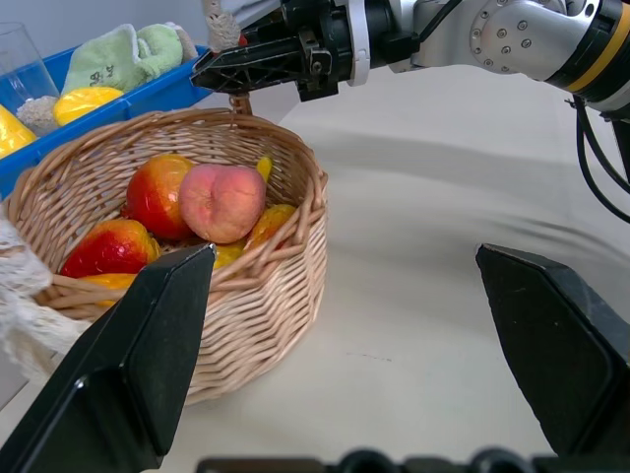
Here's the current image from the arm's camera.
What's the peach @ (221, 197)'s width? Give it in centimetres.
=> 6.0
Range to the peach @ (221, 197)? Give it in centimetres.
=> 26.4
